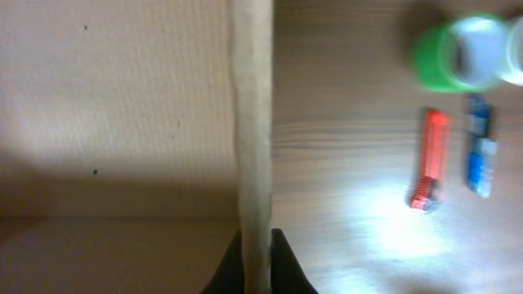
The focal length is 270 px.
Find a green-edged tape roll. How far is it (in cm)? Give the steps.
Location: (471, 37)
Endpoints: (460, 19), (460, 91)
Size in pixels = 91 - 19 = 72 px
True size ~ 8.5 cm
Depth = focal length * true size / size in pixels = 270 * 8.5 / 72 = 31.9 cm
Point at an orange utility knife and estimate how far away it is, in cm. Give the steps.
Location: (426, 200)
Endpoints: (423, 212), (442, 112)
Size in pixels = sqrt((442 - 423)**2 + (212 - 112)**2) = 102 px
True size ~ 15.1 cm
Depth = focal length * true size / size in pixels = 270 * 15.1 / 102 = 40.0 cm
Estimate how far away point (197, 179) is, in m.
0.16
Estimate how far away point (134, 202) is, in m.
0.17
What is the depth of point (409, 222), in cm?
39.9
